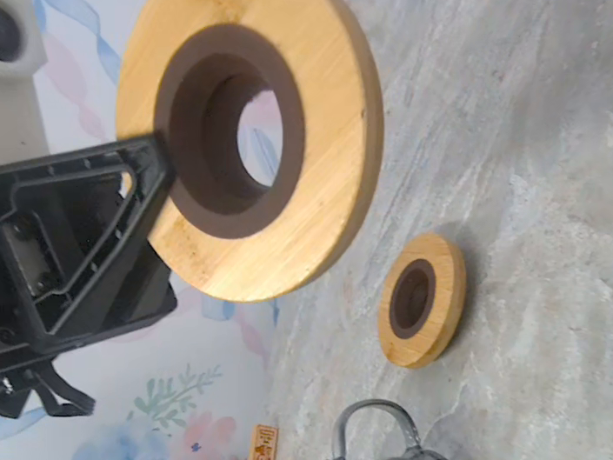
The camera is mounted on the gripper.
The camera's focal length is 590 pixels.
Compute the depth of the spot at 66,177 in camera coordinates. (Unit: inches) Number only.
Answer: 8.4
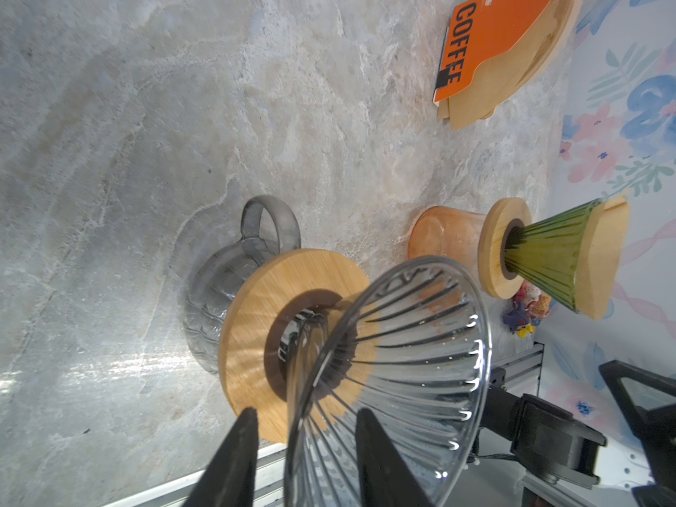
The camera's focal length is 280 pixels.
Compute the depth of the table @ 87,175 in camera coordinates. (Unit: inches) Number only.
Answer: 6.6
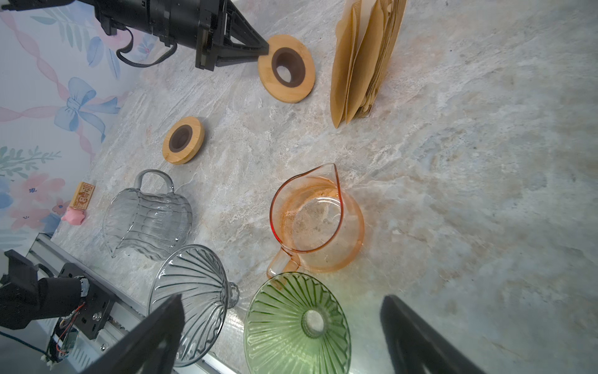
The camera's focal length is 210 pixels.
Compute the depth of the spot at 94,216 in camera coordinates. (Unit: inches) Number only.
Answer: 19.5
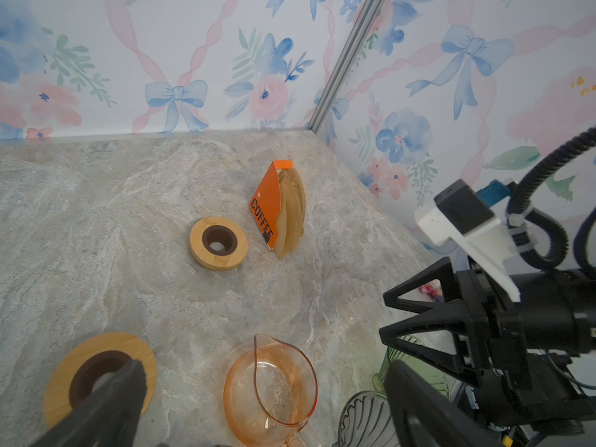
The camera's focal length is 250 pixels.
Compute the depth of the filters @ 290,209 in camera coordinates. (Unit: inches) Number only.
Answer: 17.8
